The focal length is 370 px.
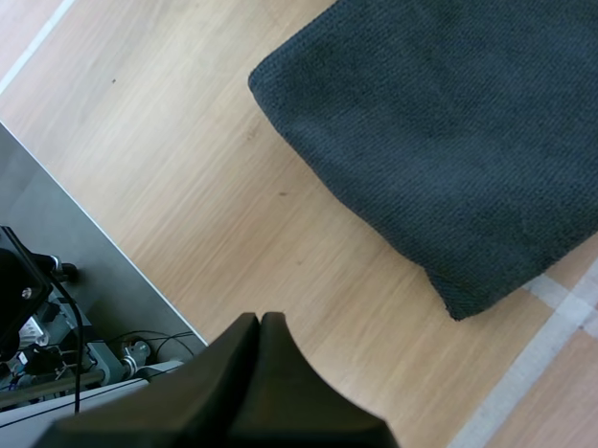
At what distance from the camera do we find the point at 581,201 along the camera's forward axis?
0.158 metres

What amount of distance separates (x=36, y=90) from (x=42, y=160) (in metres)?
0.068

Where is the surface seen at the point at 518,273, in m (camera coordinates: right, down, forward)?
(0.097, 0.022, 0.161)

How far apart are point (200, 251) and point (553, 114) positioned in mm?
208

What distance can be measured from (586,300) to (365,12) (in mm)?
172

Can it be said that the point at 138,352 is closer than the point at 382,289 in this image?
No

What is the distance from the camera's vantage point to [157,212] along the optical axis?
0.844 ft

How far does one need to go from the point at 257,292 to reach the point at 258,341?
0.126 metres

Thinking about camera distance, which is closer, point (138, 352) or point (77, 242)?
point (138, 352)

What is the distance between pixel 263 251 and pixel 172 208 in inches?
2.95

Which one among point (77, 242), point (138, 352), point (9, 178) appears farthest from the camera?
point (9, 178)

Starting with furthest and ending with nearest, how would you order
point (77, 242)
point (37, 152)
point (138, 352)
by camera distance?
point (77, 242), point (138, 352), point (37, 152)

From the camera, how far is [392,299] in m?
0.201

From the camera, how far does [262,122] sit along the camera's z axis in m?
0.248

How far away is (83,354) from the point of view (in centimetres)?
85.3

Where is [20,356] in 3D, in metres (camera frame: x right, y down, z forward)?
(-0.560, 0.268, 0.747)

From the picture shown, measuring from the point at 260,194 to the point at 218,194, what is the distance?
0.029 m

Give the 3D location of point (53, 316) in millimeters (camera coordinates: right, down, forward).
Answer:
(-570, 215, 860)

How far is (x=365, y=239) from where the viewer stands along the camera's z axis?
21.2cm

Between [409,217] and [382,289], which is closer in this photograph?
[409,217]

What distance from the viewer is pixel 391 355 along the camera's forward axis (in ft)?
0.640

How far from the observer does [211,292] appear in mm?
233

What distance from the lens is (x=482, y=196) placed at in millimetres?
162
